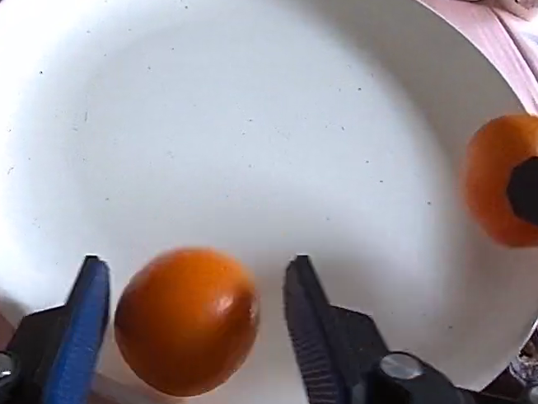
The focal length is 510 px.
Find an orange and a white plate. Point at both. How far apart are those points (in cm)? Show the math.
Orange: at (185, 316), depth ≈ 10.3 cm
White plate: at (264, 104), depth ≈ 22.7 cm
Offset in the image plane ≈ 6.4 cm
Depth offset = 22.7 - 10.3 = 12.4 cm
Distance = sqrt(offset in the image plane^2 + depth offset^2) = sqrt(6.4^2 + 12.4^2) = 14.0 cm
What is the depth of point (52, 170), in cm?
18.7
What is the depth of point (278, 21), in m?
0.268
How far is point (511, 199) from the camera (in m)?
0.131
